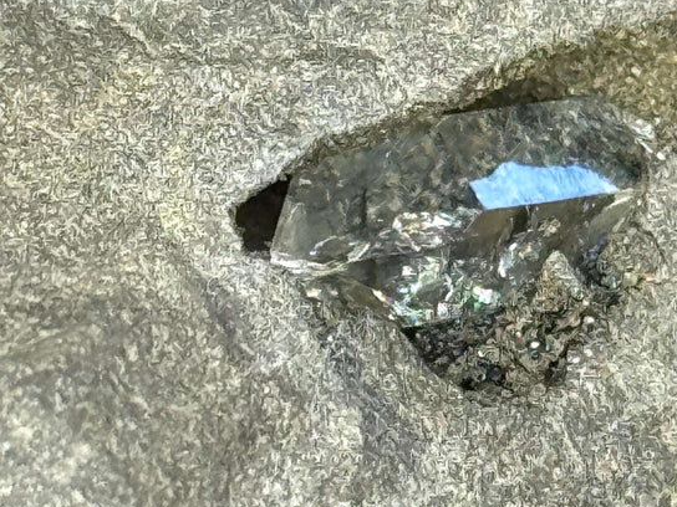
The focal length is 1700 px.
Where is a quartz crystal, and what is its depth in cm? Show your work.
Position in the image: (461, 208)
Edges: (271, 257), (640, 158)
Apparent size = √((640 − 271)² + (257 − 158)²) = 382 px
Real size ≈ 1.8 cm
Depth = focal length × real size / apparent size = 1700 × 1.8 / 382 = 8.0 cm
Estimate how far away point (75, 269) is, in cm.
8.0
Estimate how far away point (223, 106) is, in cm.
8.0
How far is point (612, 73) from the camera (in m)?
0.08
